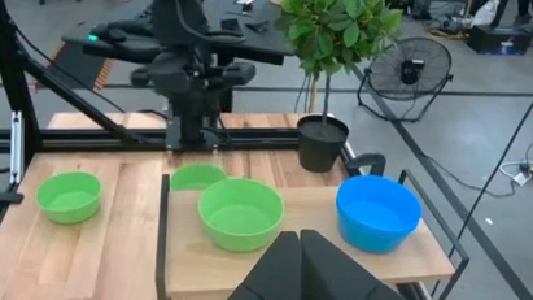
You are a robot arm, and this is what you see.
What's the distance to the blue bowl at (376, 204) from the camera position in centimetres?
63.1 centimeters

What's the grasp width for the blue bowl at (376, 204) in centimetres?
11.3 centimeters

How far is the top green bowl at (195, 175) from where the picture was taken in centimetres?
89.5 centimeters

